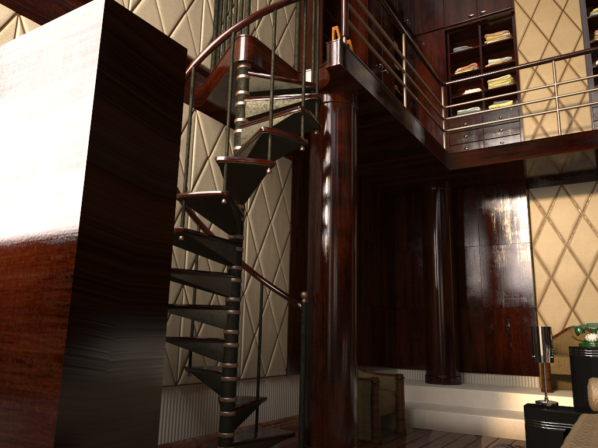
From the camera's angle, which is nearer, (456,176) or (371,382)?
(371,382)

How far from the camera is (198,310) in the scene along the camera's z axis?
2.68m

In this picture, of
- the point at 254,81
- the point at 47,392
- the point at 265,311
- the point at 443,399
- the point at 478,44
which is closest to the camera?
the point at 47,392

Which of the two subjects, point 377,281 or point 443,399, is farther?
point 377,281

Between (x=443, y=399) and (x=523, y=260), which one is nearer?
(x=443, y=399)

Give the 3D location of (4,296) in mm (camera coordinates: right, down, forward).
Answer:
(-760, 186, 1339)

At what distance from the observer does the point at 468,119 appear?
18.3 ft

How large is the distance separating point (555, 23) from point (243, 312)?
4.29m

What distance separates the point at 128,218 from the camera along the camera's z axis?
1.36 m

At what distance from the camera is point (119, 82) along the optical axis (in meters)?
1.37

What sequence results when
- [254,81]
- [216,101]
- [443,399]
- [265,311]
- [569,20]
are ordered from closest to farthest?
[254,81] → [216,101] → [265,311] → [443,399] → [569,20]

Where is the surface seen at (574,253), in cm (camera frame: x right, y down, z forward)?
(253, 27, 475)

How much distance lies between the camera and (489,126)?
546 centimetres

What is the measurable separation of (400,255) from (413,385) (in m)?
1.45

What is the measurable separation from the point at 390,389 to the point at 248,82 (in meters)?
2.46

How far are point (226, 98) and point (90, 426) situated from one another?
101 inches

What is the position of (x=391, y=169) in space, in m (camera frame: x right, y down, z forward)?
(0.85, -0.50, 4.78)

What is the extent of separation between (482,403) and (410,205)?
2.17 meters

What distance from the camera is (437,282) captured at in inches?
193

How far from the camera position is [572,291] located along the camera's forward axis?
4.70 m

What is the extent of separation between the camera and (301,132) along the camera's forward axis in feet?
8.75

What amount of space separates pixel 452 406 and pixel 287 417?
54.3 inches

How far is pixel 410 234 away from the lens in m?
5.53
